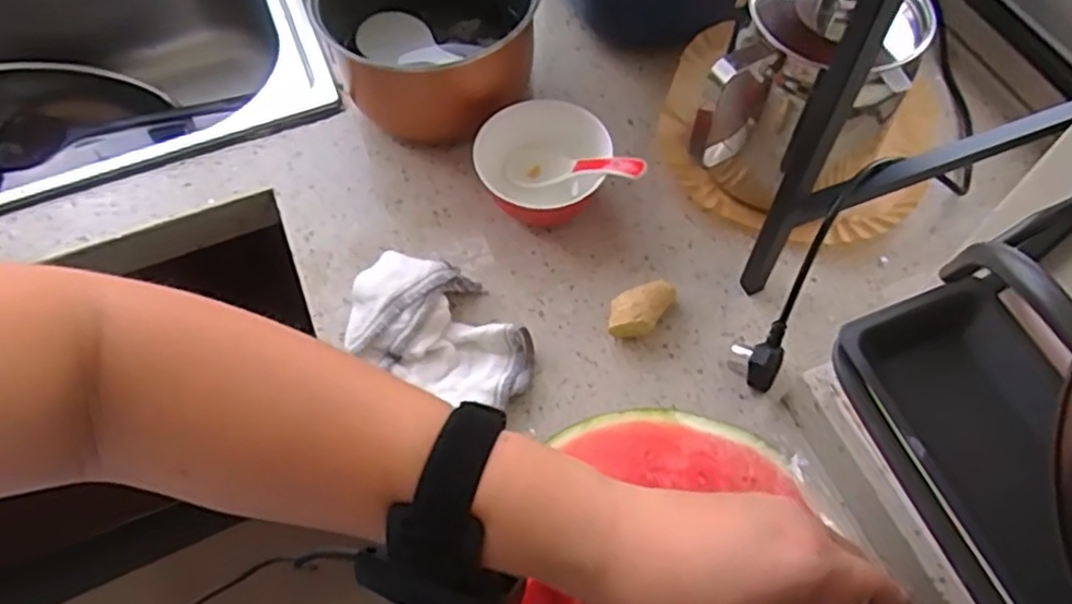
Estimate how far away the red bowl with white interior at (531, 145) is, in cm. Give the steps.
Edge pixels: (471, 154), (614, 154)
Actual span parallel to the image plane ≈ 12.0 cm
Span in the image = 614 − 471 = 143 px
Focal length ≈ 720 px
Distance = focal length × actual span / span in the image = 720 × 12.0 / 143 = 60.4 cm
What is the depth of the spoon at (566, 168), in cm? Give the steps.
Edge pixels: (504, 168), (647, 168)
Actual span parallel to the image plane ≈ 12.1 cm
Span in the image = 647 − 504 = 143 px
Distance = focal length × actual span / span in the image = 720 × 12.1 / 143 = 60.9 cm
